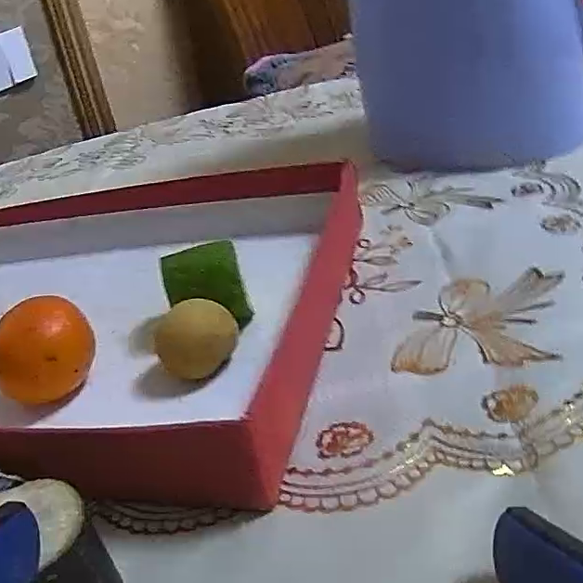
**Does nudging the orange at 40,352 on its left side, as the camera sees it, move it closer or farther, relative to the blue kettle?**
closer

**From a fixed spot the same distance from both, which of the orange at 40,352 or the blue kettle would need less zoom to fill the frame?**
the blue kettle

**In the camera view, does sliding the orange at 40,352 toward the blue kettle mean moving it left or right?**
right

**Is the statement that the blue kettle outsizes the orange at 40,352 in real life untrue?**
no

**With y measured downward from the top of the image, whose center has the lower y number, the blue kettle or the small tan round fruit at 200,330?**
the blue kettle

